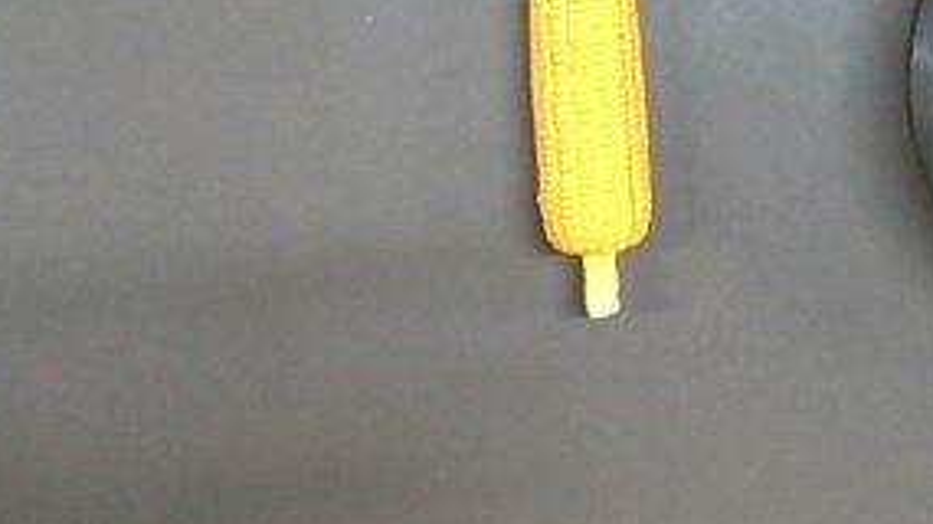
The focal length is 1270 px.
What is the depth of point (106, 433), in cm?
62.3
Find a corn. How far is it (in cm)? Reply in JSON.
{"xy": [587, 21], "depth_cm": 53.4}
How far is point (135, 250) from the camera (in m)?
0.601
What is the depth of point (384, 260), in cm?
59.8
